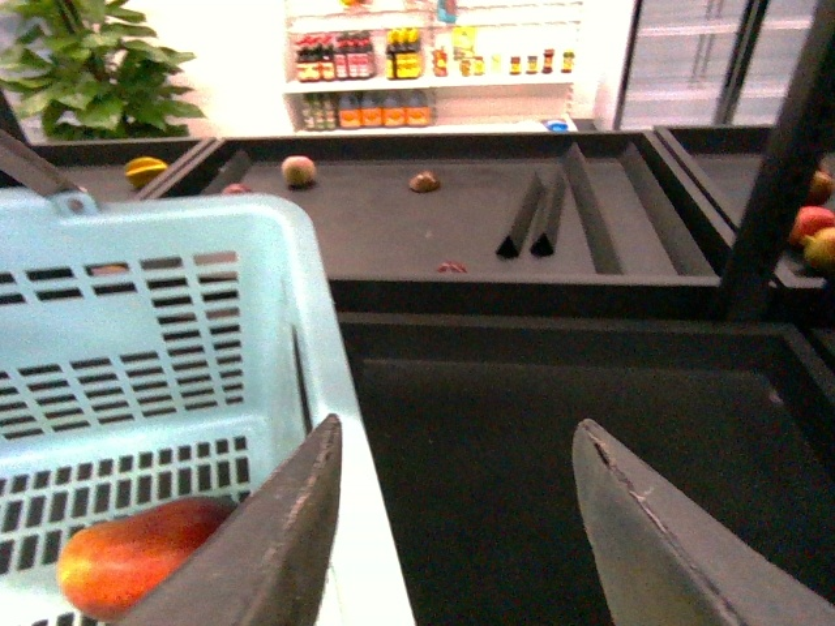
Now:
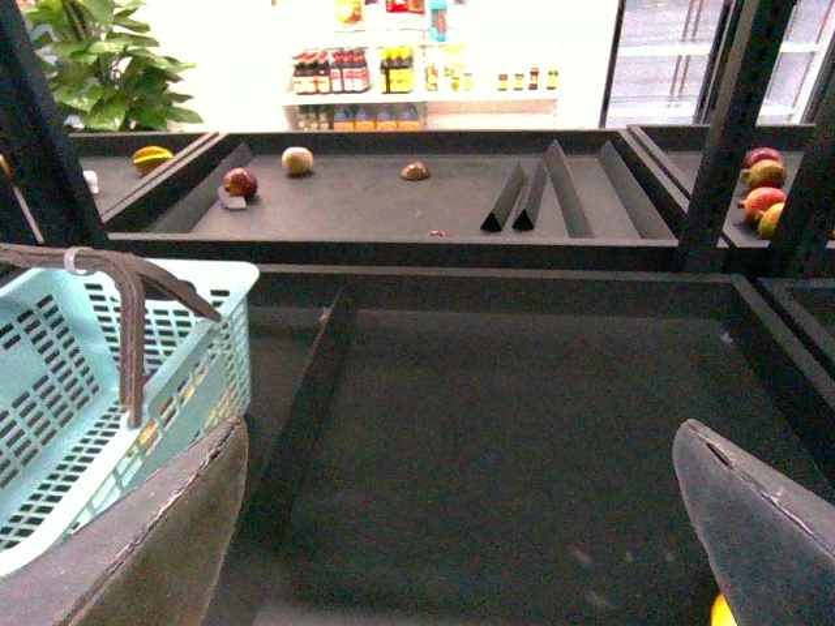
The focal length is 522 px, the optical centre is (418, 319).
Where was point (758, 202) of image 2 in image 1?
[804, 225]
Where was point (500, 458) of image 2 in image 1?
[522, 564]
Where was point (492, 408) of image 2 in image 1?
[512, 495]
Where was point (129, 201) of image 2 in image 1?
hidden
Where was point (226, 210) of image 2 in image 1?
hidden
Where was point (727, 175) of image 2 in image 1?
[782, 217]
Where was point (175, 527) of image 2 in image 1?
on the gripper
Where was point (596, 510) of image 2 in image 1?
out of view
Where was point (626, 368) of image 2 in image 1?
[663, 440]
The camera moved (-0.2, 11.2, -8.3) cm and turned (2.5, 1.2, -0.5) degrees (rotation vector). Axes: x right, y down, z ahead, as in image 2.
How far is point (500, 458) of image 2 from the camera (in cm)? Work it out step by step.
In image 1: (522, 564)
Lens distortion: small
With the camera's turn undone = (522, 564) rotated by (-2.5, -1.2, 0.5) degrees = (511, 592)
Parallax in y = 592 - 458 = 134 px
Pixels from centre = 592 - 319 = 273 px
Depth = (focal length * move down - pixels from centre * move ahead) / parallax = (522 * 11.2 - 273 * (-8.3)) / 134 = (5846.4 - (-2265.9)) / 134 = 8112.3 / 134 = 60.5 cm
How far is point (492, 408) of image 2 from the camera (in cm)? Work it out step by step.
In image 1: (512, 495)
Lens distortion: small
With the camera's turn undone = (512, 495) rotated by (-2.5, -1.2, 0.5) degrees = (500, 521)
Parallax in y = 521 - 408 = 113 px
Pixels from centre = 521 - 319 = 202 px
Depth = (focal length * move down - pixels from centre * move ahead) / parallax = (522 * 11.2 - 202 * (-8.3)) / 113 = (5846.4 - (-1676.6)) / 113 = 7523 / 113 = 66.6 cm
